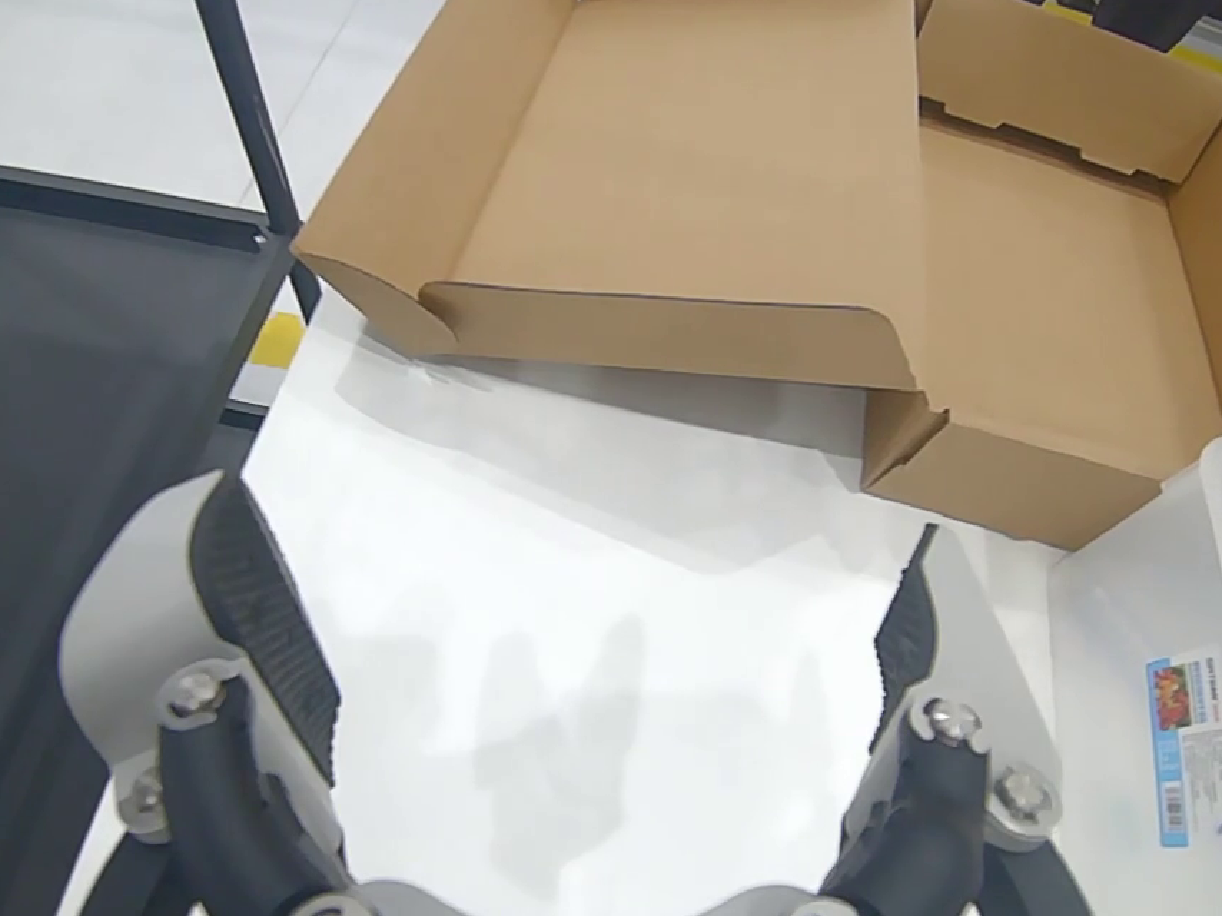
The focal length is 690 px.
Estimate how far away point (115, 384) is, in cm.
48.1
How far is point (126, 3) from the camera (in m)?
1.306
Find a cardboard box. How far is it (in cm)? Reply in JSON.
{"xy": [644, 146], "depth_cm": 34.4}
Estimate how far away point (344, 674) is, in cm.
25.8
